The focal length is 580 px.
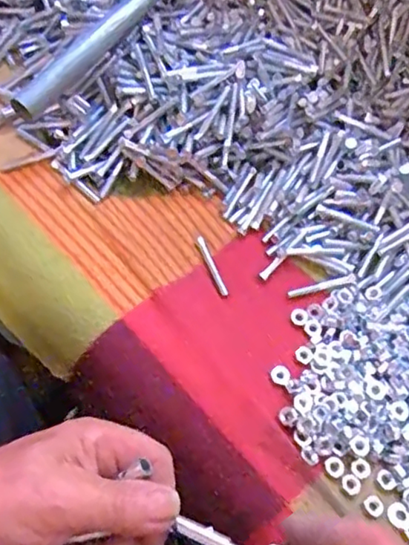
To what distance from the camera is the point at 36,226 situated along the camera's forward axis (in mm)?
458

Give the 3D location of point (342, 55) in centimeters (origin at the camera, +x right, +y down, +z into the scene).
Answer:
(13.7, -21.6, 57.4)

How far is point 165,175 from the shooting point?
0.510 metres

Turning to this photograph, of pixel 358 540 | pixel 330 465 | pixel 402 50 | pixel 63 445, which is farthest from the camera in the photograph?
pixel 402 50

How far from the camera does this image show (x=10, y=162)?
52.0 centimetres

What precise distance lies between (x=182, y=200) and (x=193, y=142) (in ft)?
0.169

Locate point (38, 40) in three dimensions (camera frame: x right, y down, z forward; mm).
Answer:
(-162, -228, 571)

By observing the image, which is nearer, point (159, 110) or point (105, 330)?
point (105, 330)

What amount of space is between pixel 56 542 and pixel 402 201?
1.212 ft

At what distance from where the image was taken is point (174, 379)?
1.440 ft

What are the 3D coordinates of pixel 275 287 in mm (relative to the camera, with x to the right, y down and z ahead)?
(60, 13, 487)

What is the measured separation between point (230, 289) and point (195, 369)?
0.249ft

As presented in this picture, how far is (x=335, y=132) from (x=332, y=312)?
0.167 meters

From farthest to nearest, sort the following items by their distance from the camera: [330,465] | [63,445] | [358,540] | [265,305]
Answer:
[265,305] → [330,465] → [63,445] → [358,540]

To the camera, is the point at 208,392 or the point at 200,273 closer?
the point at 208,392

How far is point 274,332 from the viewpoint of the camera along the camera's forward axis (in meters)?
0.467

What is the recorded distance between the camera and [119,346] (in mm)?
445

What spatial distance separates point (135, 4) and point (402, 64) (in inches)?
11.09

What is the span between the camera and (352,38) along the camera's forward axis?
0.589 metres

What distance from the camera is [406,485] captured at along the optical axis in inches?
16.34

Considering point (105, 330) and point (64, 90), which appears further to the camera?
point (64, 90)

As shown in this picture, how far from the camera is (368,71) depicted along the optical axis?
589 millimetres

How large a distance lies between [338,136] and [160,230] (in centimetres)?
18.1
